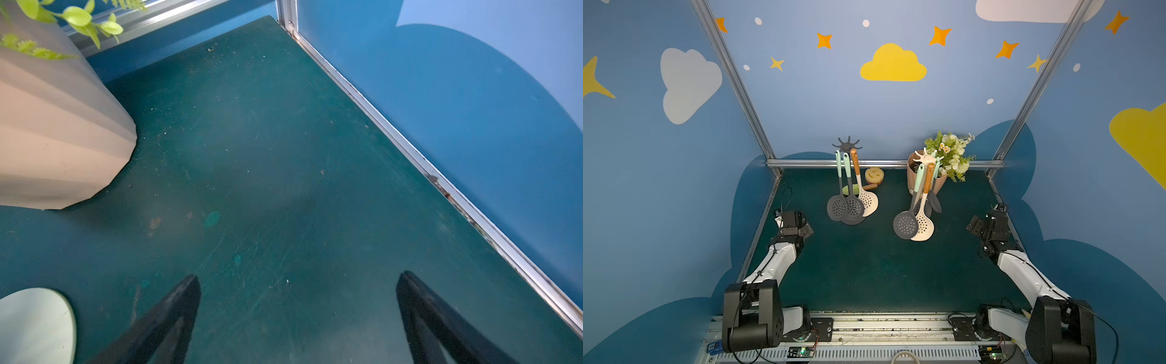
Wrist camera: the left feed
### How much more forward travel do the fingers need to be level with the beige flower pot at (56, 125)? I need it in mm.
~126 mm

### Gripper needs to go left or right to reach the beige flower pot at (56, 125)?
left

